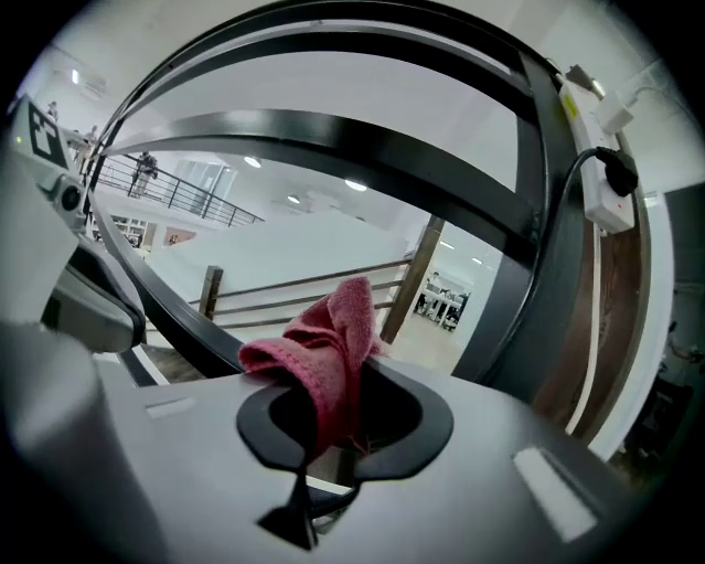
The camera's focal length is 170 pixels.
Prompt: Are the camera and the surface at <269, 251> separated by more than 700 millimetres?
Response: yes

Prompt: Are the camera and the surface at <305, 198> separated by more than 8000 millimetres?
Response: no

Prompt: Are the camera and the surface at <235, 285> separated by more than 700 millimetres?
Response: yes

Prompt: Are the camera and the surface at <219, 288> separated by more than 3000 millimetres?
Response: no

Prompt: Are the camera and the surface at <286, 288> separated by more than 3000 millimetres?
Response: no

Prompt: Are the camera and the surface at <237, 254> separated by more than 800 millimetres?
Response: yes

